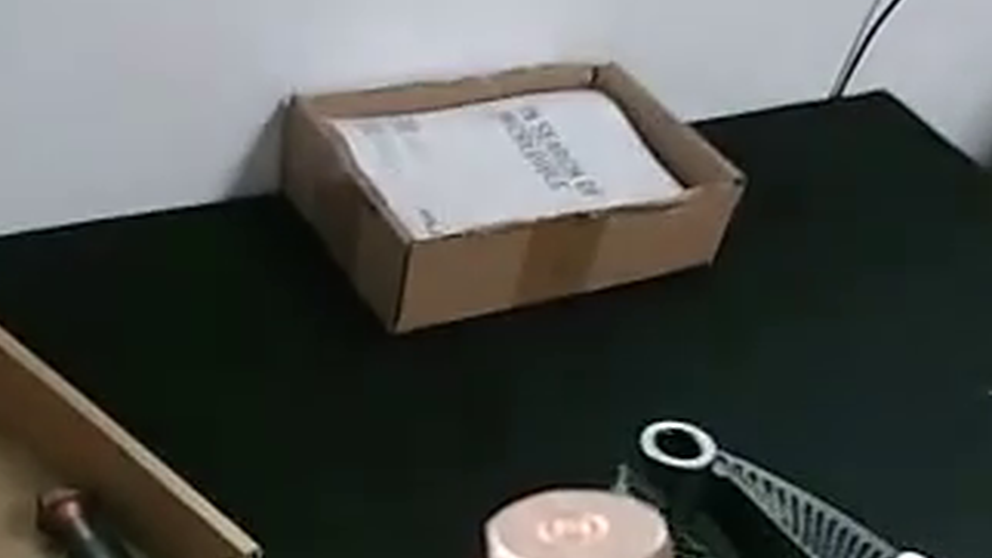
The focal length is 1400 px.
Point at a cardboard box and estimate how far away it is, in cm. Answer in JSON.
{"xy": [472, 272], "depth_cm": 60.0}
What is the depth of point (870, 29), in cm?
86.1
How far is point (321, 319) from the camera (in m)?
0.58
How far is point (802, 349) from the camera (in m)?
0.68
